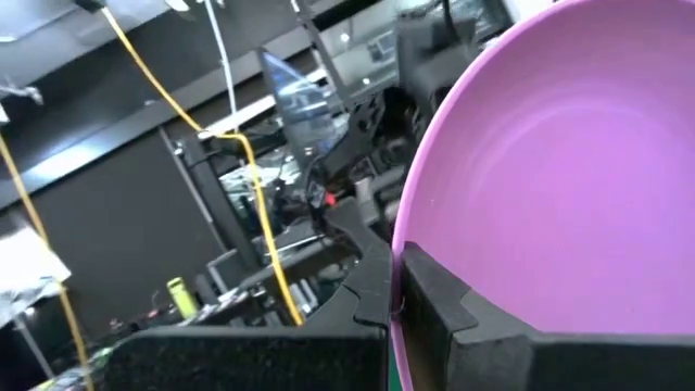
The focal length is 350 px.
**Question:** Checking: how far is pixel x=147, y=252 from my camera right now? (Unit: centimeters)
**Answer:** 291.3cm.

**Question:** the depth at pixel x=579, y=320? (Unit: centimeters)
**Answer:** Pixel x=579, y=320 sits about 14.4cm away.

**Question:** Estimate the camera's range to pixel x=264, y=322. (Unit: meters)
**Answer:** It's roughly 2.334m from the lens.

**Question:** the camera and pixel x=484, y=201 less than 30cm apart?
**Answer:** yes

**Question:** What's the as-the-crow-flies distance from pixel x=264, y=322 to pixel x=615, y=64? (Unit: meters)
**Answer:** Approximately 2.458m.

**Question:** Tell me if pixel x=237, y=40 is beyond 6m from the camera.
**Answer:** no

